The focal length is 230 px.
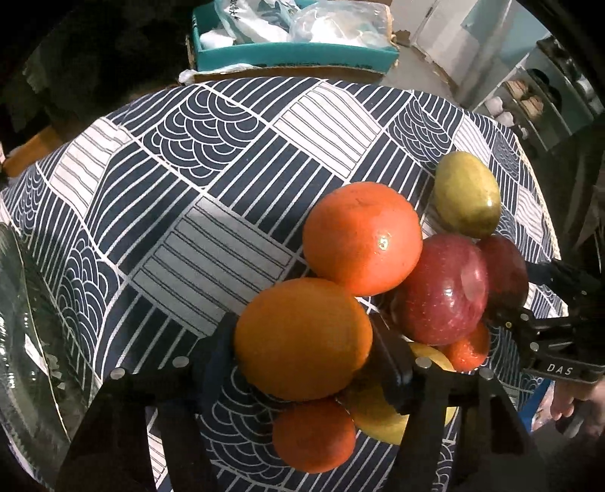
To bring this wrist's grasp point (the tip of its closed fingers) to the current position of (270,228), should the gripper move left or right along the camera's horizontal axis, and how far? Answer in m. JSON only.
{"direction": "left", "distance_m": 0.020}

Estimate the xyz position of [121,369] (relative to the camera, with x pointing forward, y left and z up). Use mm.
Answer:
(60, 68, -43)

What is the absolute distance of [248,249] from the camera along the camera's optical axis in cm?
14.1

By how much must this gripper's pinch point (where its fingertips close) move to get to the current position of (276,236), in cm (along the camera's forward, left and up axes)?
(1.8, 1.6, 4.7)

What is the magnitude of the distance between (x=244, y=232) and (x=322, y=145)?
94 mm

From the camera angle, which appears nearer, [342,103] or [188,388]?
[188,388]

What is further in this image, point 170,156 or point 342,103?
point 342,103

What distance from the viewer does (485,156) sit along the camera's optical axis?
0.226m

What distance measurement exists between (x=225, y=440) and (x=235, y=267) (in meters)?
0.110

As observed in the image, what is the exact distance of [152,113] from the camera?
0.132m

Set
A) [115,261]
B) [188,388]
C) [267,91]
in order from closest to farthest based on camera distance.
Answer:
[188,388] < [115,261] < [267,91]

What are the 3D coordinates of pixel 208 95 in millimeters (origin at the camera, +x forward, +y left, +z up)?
(145, 75, 130)

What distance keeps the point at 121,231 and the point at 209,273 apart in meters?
0.064

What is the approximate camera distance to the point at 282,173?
158 millimetres

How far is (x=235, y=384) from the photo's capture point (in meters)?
0.117

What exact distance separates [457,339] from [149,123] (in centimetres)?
26.4

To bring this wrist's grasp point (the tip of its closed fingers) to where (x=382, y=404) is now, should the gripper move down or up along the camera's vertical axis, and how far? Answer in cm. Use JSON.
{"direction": "down", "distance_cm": 3.7}

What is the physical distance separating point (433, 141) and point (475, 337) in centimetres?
19.9

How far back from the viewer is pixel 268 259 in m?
0.144

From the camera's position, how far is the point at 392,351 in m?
0.080

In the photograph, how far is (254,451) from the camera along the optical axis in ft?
0.338

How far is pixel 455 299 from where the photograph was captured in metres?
0.106

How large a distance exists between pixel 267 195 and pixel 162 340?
11.3cm

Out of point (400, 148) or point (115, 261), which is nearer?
point (115, 261)

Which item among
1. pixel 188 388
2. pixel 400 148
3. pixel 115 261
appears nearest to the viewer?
pixel 188 388

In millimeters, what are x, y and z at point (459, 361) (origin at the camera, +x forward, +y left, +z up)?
(126, -115, -77)

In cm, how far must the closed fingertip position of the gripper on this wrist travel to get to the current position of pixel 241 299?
3.6
